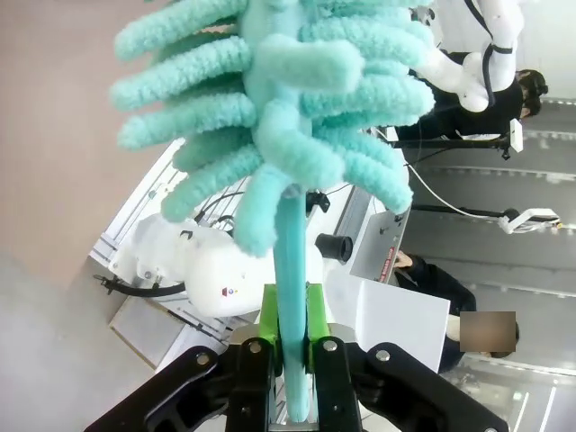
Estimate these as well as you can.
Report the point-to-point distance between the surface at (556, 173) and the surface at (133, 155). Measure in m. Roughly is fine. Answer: 3.40 m.
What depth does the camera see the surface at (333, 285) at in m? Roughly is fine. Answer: 0.90 m.
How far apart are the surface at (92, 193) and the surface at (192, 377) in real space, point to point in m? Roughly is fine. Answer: 0.49 m.
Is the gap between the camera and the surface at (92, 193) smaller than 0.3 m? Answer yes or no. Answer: No.
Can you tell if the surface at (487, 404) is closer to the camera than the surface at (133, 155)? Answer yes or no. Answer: No.
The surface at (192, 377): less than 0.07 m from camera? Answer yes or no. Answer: No.
